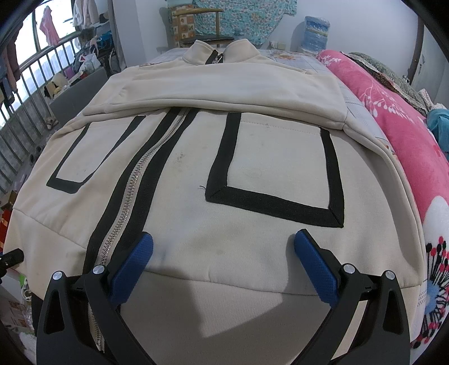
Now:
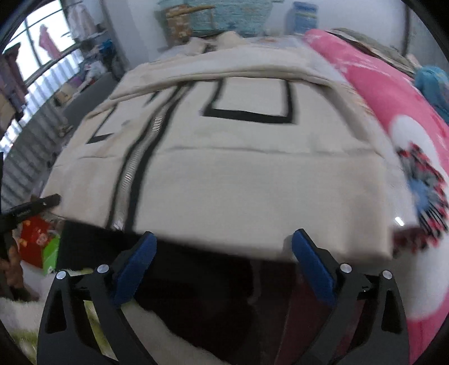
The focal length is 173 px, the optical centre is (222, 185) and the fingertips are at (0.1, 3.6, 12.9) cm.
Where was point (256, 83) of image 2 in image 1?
[282, 129]
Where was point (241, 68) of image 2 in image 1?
[261, 101]
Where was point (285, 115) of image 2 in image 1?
[331, 207]
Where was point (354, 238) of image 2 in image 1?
out of view
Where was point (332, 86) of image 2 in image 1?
[383, 156]
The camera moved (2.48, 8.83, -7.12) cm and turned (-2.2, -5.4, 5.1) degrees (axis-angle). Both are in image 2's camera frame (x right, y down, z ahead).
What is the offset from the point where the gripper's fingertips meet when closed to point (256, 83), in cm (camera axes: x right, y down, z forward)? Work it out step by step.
Match in image 1: (282, 129)
Lens distortion: significant, but it mostly cancels in the depth
Corrected for the turn = (282, 129) rotated by (2.2, 5.4, -5.1) degrees = (296, 113)
Disparity in x = 296 - 256 = 40 px
Pixels from centre = 296 - 222 = 74 px
Depth = (focal length * move right - pixels from centre * move ahead) / disparity = (173 * 2.48 - 74 * (-7.12)) / 40 = (429.04 - (-526.88)) / 40 = 955.92 / 40 = 23.9 cm
Right of the camera ≈ 5.4 cm
Down from the camera ≈ -16.3 cm
From the fingertips = (right, down, depth) - fingertips = (5.4, -16.3, 23.9) - (0.1, 3.6, 12.9) = (5.3, -19.9, 11.0) cm
Between the fingers? no
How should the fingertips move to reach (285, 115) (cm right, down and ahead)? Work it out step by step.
Match in image 1: (331, 207)
Lens distortion: too large to triangulate
Depth ≈ 18.6 cm
Right of the camera ≈ 7.6 cm
Down from the camera ≈ -8.4 cm
From the fingertips = (right, down, depth) - fingertips = (7.6, -8.4, 18.6) - (0.1, 3.6, 12.9) = (7.5, -12.0, 5.7) cm
Between the fingers? no
